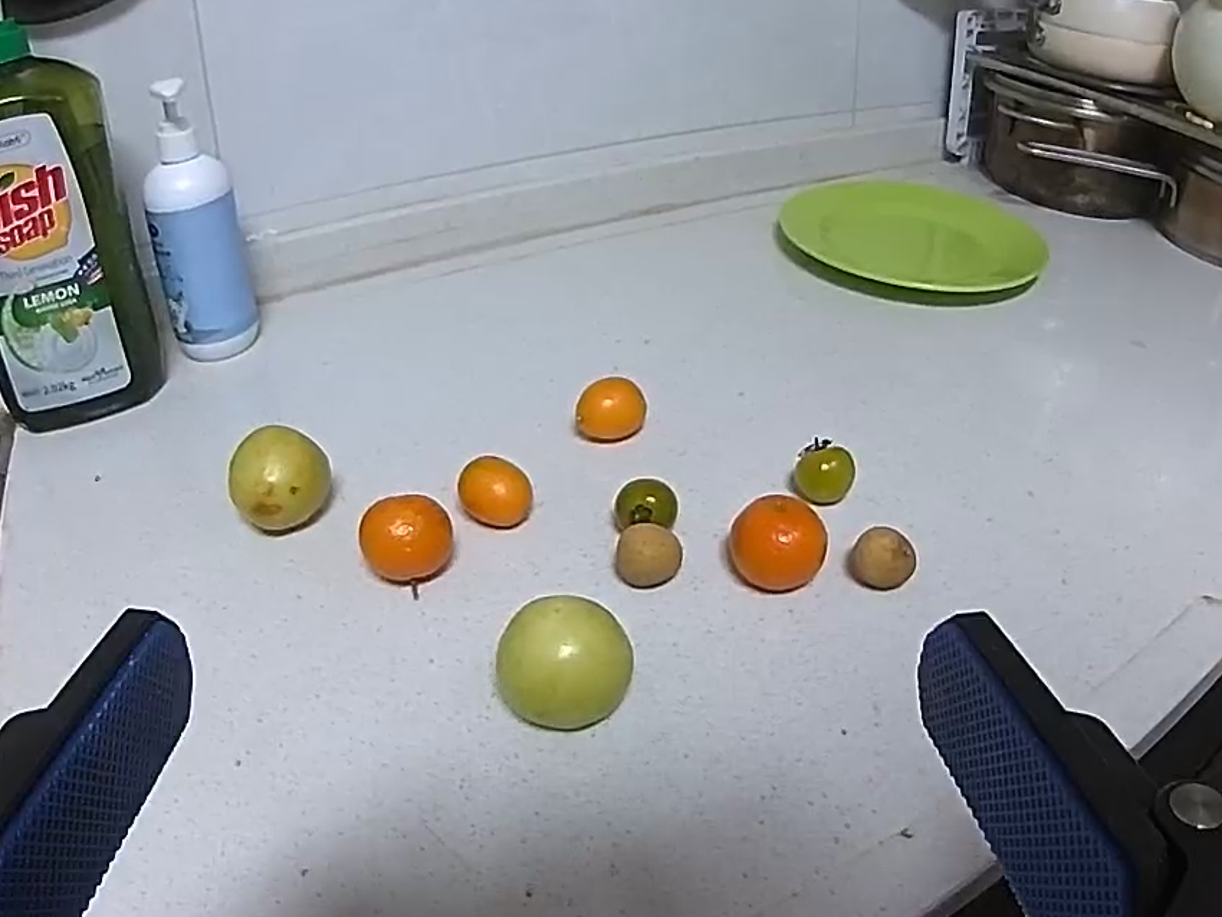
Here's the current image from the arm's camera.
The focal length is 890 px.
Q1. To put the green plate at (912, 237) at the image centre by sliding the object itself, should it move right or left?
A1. Left

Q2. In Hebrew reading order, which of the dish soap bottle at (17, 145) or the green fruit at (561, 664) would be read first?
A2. The green fruit

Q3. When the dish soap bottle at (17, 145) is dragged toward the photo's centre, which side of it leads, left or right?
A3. Right

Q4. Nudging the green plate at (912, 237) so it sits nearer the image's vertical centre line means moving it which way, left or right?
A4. Left

